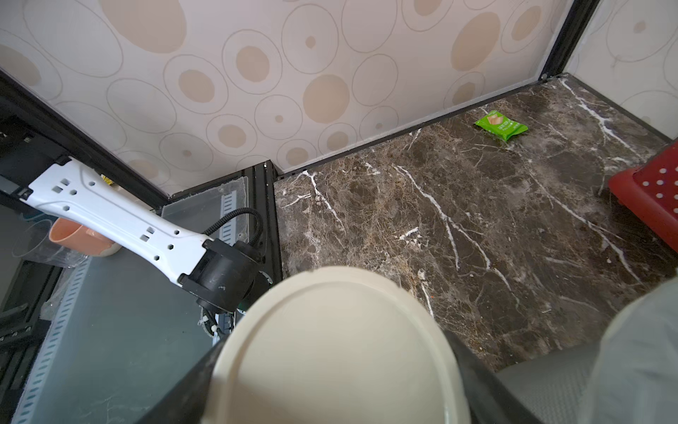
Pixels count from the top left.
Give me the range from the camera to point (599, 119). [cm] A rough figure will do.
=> 46 centimetres
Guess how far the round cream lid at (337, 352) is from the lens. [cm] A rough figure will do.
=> 8 centimetres
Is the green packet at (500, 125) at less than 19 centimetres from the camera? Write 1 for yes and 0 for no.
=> 0
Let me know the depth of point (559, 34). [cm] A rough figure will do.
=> 53 centimetres
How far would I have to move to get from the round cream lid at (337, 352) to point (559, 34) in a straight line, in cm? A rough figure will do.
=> 79 centimetres
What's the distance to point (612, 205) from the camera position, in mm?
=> 373 millimetres
